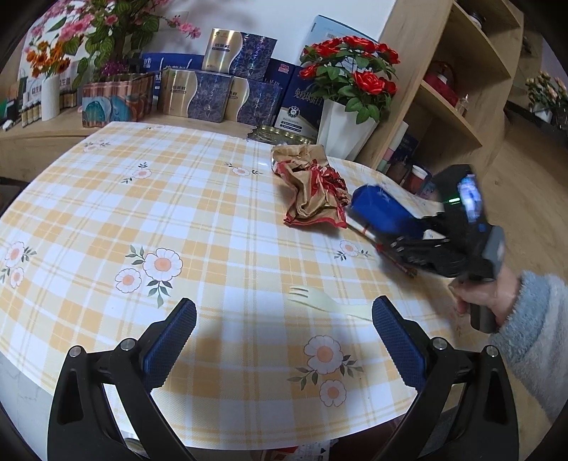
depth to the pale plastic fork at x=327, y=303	8.7 inches.
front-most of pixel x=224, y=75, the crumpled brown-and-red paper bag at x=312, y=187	The crumpled brown-and-red paper bag at x=312, y=187.
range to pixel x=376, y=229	12.4 inches.
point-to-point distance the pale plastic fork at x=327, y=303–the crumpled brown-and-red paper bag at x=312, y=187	5.9 inches.
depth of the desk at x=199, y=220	9.7 inches.
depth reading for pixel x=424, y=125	31.3 inches.
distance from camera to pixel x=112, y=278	6.0 inches.
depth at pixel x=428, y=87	16.0 inches.
